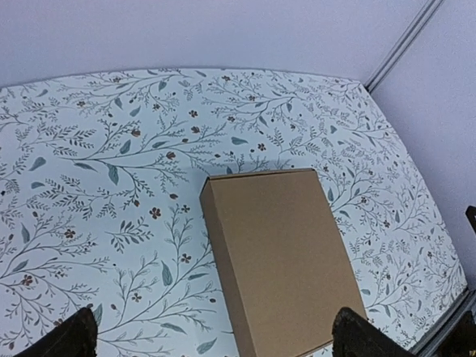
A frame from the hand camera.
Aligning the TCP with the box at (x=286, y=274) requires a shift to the right.
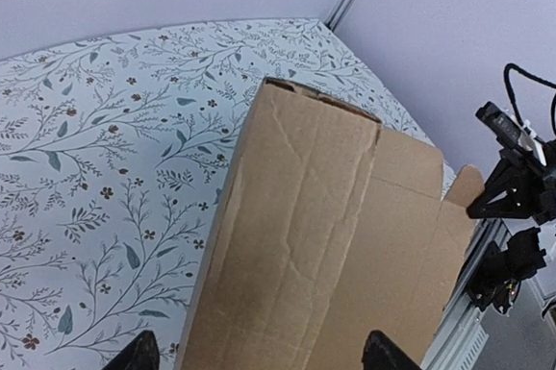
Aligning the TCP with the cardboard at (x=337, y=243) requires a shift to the right.
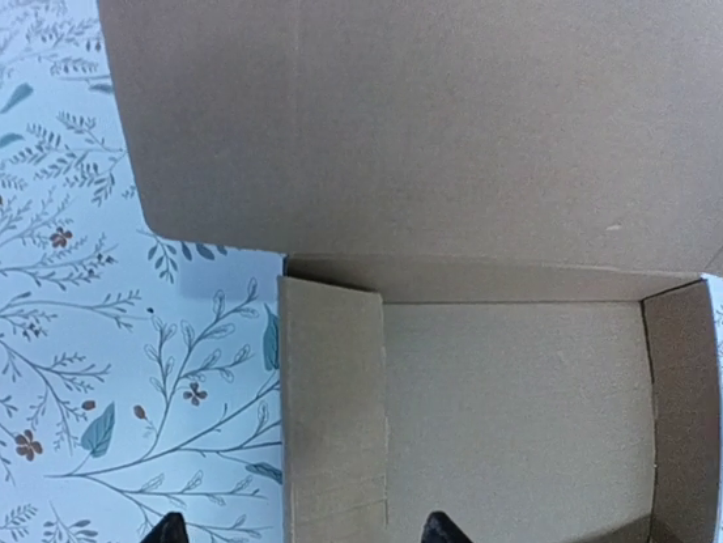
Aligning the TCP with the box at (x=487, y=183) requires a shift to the right.
